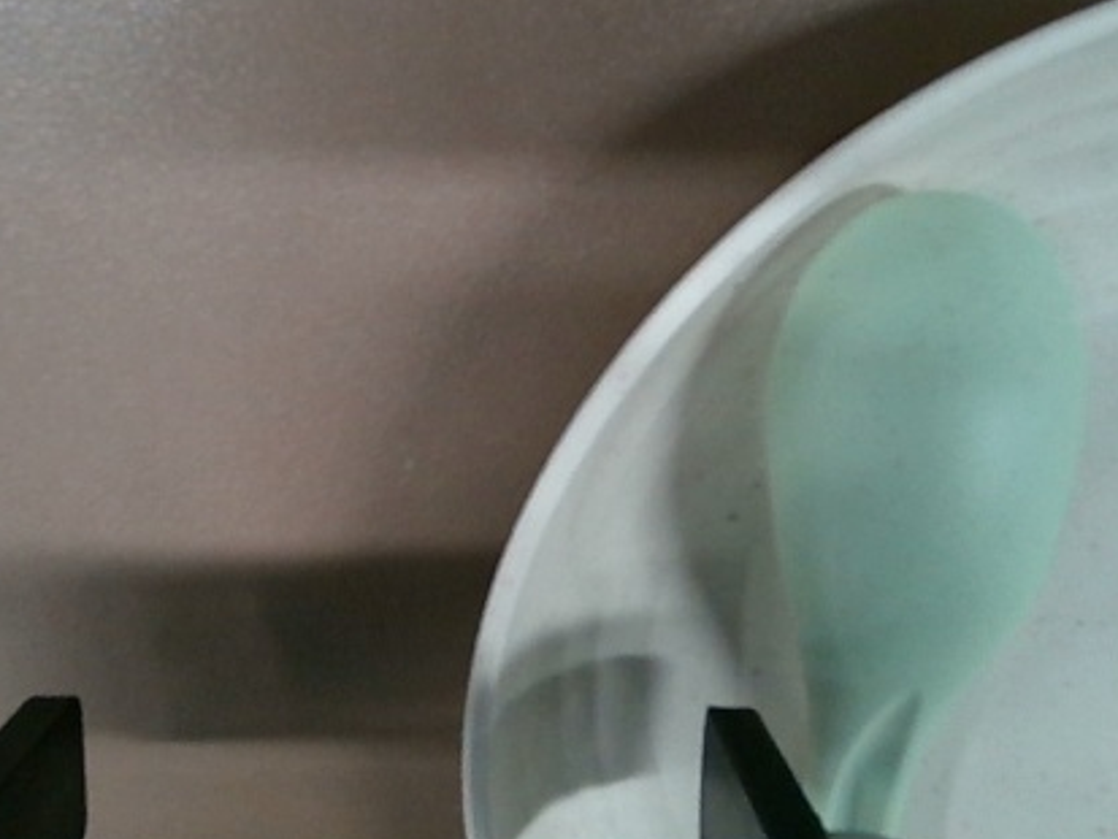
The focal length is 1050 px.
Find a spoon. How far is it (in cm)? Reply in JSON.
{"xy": [924, 385], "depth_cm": 13.5}
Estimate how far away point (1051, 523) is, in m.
0.144
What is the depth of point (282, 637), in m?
0.153
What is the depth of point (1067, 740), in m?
0.156
